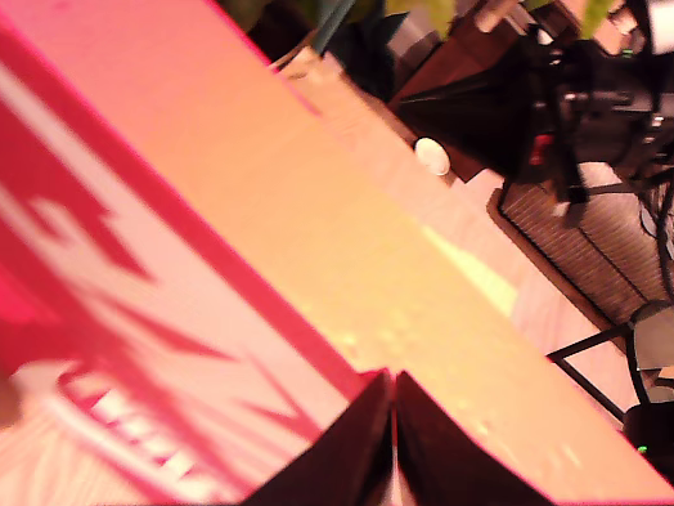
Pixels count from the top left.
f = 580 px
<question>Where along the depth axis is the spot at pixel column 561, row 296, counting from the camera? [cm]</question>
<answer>226.2 cm</answer>
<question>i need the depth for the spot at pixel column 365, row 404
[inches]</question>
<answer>4.4 in</answer>
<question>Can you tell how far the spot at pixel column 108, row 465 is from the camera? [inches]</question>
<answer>15.3 in</answer>
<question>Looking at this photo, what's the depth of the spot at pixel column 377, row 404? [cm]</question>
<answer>11.1 cm</answer>
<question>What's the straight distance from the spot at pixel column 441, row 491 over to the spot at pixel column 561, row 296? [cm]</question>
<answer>235.6 cm</answer>
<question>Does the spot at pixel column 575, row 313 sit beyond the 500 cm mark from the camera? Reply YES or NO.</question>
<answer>NO</answer>
